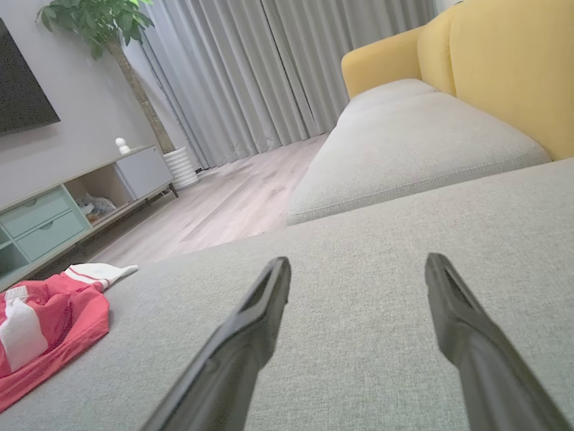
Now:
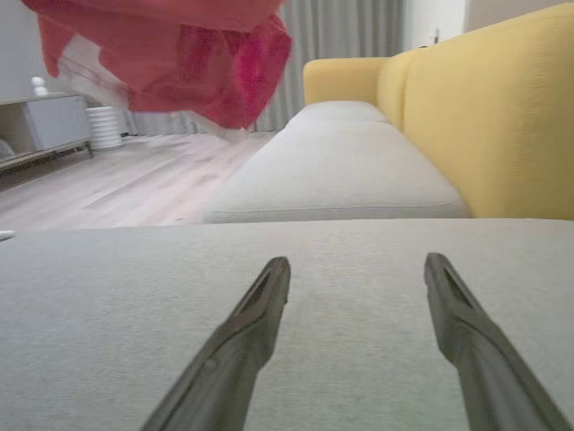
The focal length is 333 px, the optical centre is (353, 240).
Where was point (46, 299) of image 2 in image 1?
[180, 310]
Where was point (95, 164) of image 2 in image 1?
[181, 202]
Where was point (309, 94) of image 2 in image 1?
[351, 87]
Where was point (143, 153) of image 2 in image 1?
[217, 183]
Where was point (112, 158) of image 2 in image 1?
[193, 193]
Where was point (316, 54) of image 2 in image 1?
[349, 47]
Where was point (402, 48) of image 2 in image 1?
[436, 14]
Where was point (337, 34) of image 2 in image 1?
[366, 20]
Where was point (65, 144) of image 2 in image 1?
[153, 190]
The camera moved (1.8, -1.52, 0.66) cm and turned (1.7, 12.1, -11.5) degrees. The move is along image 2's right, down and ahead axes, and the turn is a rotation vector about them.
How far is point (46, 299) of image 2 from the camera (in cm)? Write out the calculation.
Match in image 1: (180, 310)
Lens distortion: too large to triangulate
Estimated depth ≈ 31.2 cm
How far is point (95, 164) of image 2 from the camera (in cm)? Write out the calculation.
Match in image 1: (181, 202)
Lens distortion: small
With the camera's turn undone = (181, 202) rotated by (-1.7, -12.1, 11.5) degrees = (93, 161)
Shift in y = 161 − 164 = -3 px, too small to triangulate
Estimated depth ≈ 249.5 cm
